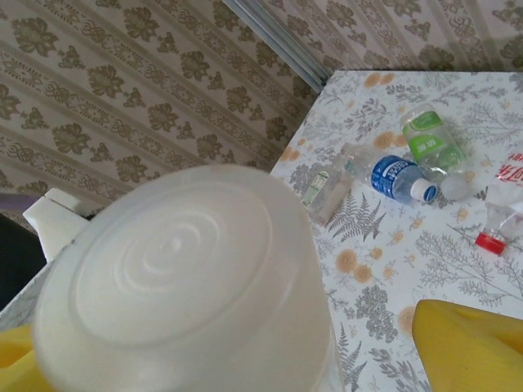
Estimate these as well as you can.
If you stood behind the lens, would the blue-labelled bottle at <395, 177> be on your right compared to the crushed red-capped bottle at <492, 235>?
No
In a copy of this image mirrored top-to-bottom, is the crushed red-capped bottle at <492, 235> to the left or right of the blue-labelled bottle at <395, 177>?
Right
